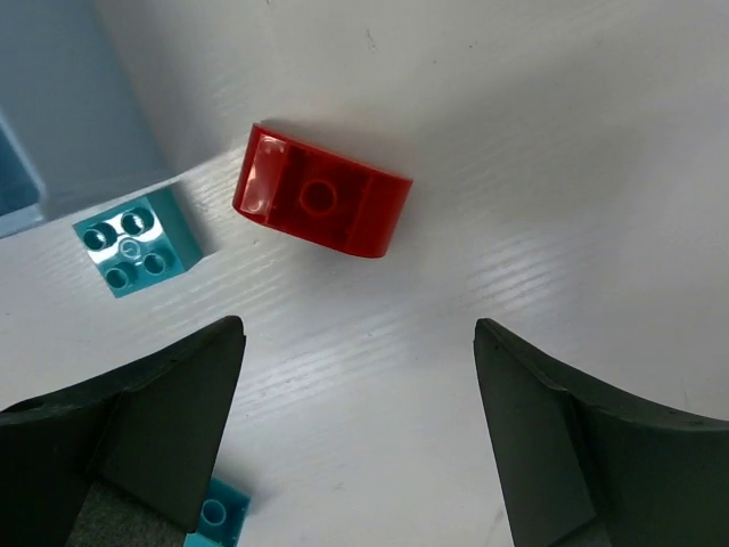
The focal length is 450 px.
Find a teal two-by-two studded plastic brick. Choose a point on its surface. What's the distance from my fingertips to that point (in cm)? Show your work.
Where the fingertips would meet: pixel (357, 327), depth ≈ 14.9 cm
Teal two-by-two studded plastic brick: pixel (140, 244), depth ≈ 16.3 cm
Forward = object depth - fingertip depth = 16.3 - 14.9 = 1.4 cm
Right of the fingertips ≈ -8.0 cm
Down from the fingertips ≈ -2.9 cm
Total distance = √(forward² + right² + down²) = √(1.4² + (-8.0)² + (-2.9)²) = 8.6 cm
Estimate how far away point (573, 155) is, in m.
0.17
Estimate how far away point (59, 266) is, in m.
0.19
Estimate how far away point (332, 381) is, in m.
0.20
